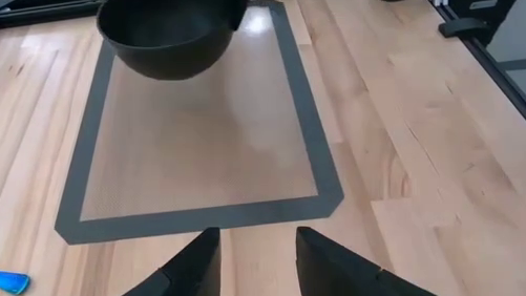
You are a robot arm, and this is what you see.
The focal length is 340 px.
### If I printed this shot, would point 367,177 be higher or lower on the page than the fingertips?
higher

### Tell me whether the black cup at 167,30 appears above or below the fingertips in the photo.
above

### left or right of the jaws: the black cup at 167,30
left

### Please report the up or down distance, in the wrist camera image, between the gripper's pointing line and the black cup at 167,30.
up: 0.091 m

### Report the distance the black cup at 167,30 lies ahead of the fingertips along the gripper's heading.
0.338 m

